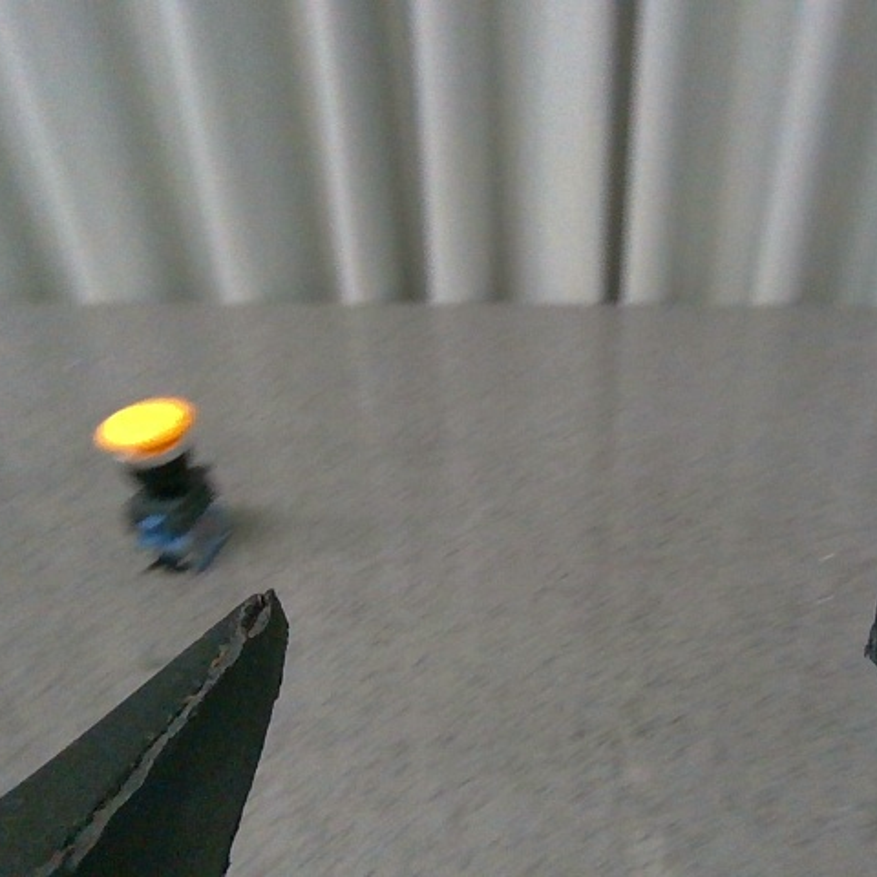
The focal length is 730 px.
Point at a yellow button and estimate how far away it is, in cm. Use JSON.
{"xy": [145, 428], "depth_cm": 32.2}
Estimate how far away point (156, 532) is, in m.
0.335
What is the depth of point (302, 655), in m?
0.307
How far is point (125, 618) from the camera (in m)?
0.327
